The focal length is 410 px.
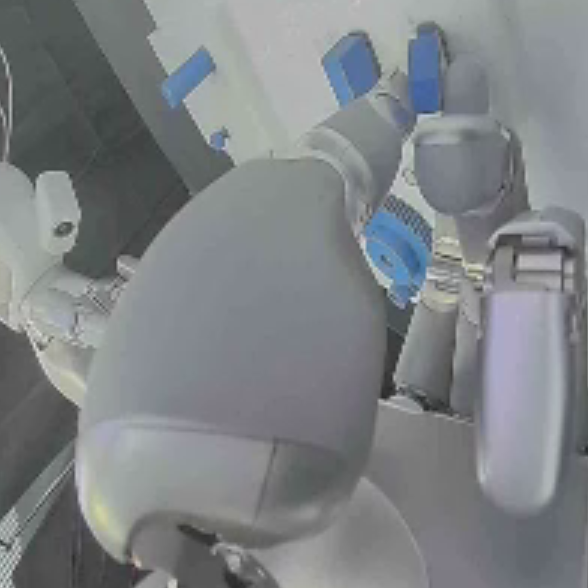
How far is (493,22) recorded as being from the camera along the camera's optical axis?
96mm

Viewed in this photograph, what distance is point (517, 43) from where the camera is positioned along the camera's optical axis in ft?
0.332

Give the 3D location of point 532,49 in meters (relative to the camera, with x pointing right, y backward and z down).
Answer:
(0.072, -0.099, -0.058)

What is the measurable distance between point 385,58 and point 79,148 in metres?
1.124

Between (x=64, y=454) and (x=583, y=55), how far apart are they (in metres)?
1.523

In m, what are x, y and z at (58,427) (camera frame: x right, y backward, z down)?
(-0.755, -1.222, 0.366)

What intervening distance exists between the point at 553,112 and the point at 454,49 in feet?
0.124

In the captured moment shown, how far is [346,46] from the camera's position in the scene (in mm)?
140

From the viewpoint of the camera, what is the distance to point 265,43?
21.4 centimetres

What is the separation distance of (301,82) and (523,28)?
0.448ft

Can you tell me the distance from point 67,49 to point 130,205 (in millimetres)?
420

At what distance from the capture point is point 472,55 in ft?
0.362

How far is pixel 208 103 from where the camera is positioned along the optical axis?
0.318m

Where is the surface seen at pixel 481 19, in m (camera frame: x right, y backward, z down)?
(0.054, -0.099, -0.064)

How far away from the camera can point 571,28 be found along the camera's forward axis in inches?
3.33

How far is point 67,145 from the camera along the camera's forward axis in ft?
3.324

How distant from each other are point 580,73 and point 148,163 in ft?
4.201

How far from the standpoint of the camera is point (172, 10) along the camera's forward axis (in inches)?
11.19
